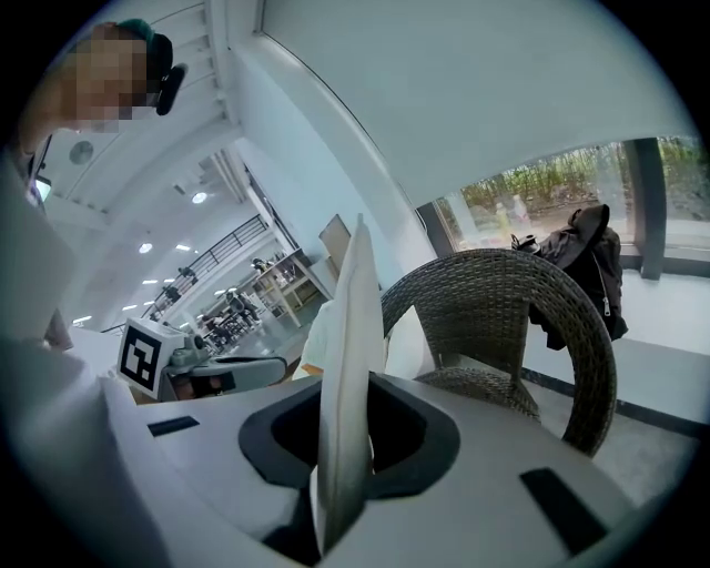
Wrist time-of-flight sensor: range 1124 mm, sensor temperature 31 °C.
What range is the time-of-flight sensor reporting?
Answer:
The time-of-flight sensor is reporting a range of 1124 mm.
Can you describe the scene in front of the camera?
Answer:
The view is a bright indoor space with white walls and ceiling lights, seen through a round wide-angle lens. A thin pale object stands upright in the middle, with a woven armchair and a window to the right. Farther back on the left there is a railing and an area with furniture.
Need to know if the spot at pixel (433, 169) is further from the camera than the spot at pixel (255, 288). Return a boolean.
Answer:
False
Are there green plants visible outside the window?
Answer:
Yes, there are green plants outside the window.
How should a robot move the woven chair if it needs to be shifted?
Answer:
Grip its sturdy rim firmly and move it slowly, keeping clear of the bag beside it.
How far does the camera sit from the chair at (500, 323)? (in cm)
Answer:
Estimated at 29.5 cm.
